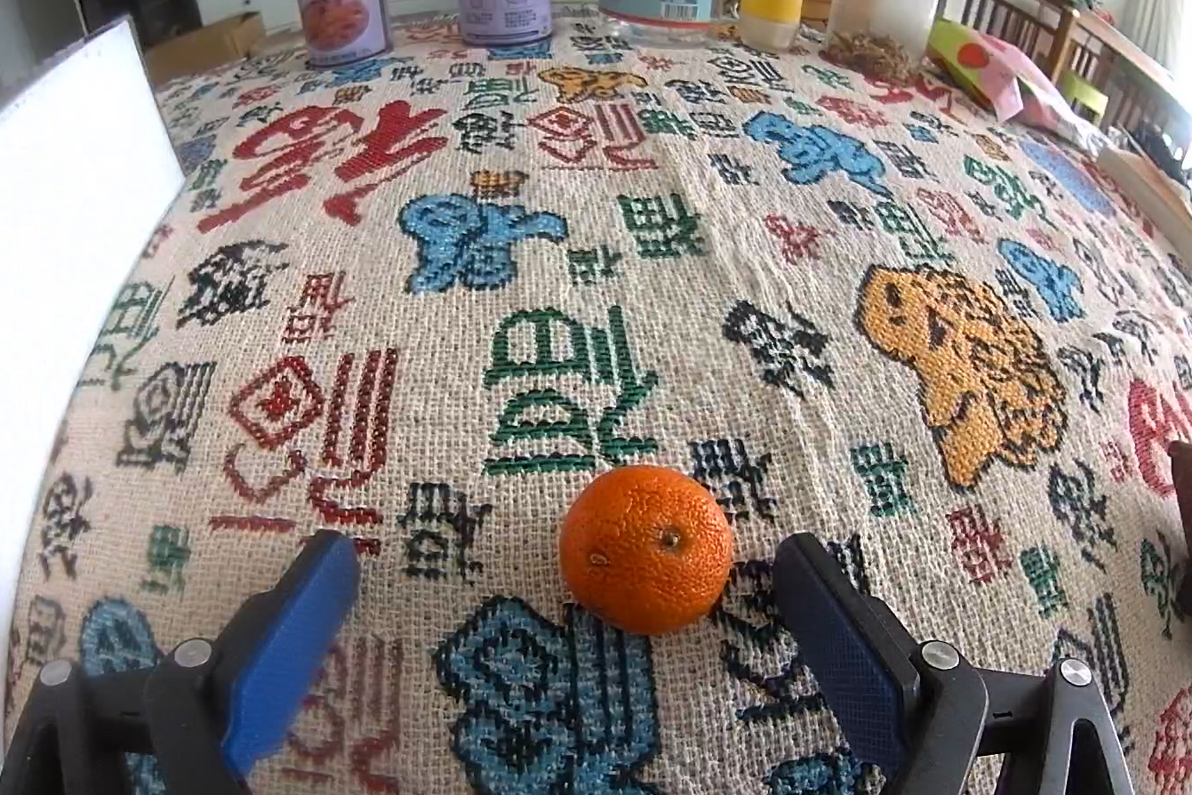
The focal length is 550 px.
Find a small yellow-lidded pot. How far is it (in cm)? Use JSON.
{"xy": [772, 14], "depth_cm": 30.0}
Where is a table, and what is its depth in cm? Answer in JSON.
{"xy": [745, 228], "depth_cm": 18.1}
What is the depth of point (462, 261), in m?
0.17
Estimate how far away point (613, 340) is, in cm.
15.1
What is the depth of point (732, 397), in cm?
13.9
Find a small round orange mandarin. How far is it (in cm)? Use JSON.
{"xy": [644, 550], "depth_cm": 9.2}
